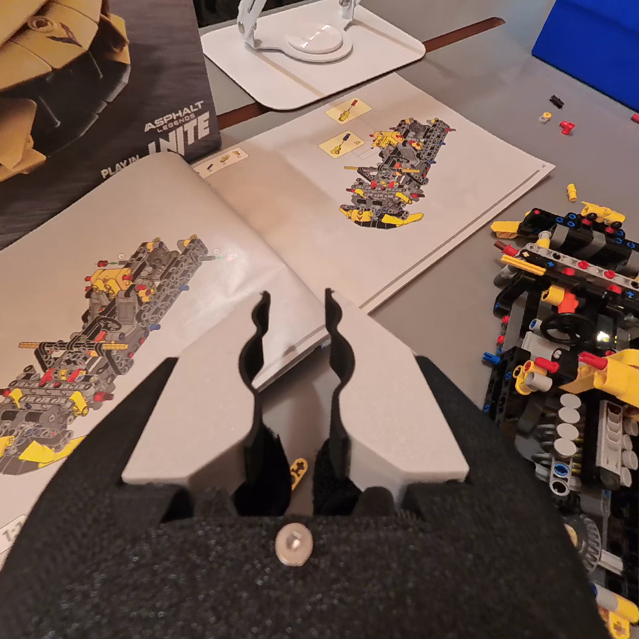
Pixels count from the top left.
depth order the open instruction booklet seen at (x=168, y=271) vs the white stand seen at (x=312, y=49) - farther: The white stand.
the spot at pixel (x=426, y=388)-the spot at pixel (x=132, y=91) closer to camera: The spot at pixel (x=426, y=388).
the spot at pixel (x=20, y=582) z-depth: 5 cm.
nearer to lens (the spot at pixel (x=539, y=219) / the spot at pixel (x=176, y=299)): The spot at pixel (x=176, y=299).
